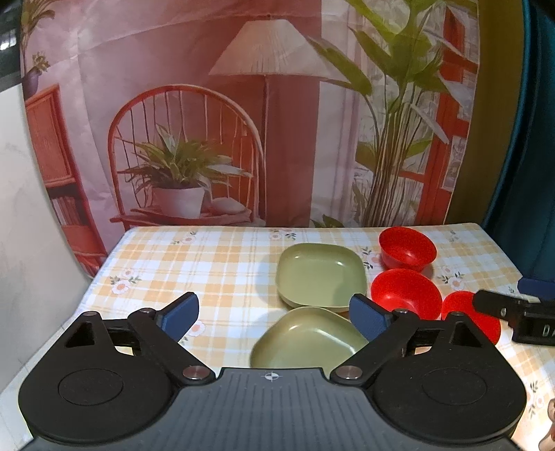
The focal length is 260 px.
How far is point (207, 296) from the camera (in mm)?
391

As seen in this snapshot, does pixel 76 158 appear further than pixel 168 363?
Yes

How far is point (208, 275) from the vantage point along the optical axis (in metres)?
0.428

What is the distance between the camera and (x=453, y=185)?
523mm

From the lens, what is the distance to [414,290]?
0.347m

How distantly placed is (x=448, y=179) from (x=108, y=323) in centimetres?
68.9

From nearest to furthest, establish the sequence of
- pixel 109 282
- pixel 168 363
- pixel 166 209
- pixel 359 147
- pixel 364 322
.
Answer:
pixel 168 363 < pixel 364 322 < pixel 109 282 < pixel 359 147 < pixel 166 209

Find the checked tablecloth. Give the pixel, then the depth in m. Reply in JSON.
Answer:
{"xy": [208, 264], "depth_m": 0.452}

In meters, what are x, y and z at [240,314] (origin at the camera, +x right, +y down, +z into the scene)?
(-0.044, 0.122, 0.363)

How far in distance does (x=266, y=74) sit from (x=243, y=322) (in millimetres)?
443

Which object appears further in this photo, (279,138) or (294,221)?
(294,221)

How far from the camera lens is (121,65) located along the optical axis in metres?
0.401

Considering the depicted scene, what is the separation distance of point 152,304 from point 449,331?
0.402 m

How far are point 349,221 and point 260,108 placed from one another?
0.345 meters

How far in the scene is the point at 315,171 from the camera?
55.2 cm

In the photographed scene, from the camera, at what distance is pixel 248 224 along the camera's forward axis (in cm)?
64.5

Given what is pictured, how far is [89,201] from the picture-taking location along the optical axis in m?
0.610

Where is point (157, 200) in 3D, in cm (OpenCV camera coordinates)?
(-29.0, -8.0, 60.8)
